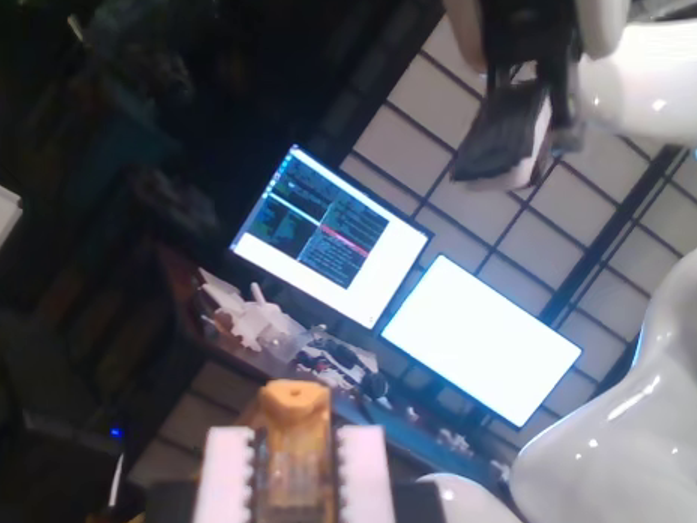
Query: From the viewpoint of this shot, is the point at (479, 323) under 5 metres away? Write 1 for yes and 0 for no.
Result: 1
Query: Hey, which is nearer the camera, the point at (404, 402) or the point at (544, 304)? Reply in plain English.
Result: That's the point at (404, 402).
Query: Work out how far the point at (114, 435) is from the camera's viewpoint. Reply in plain English.
Result: Its depth is about 1.79 metres.
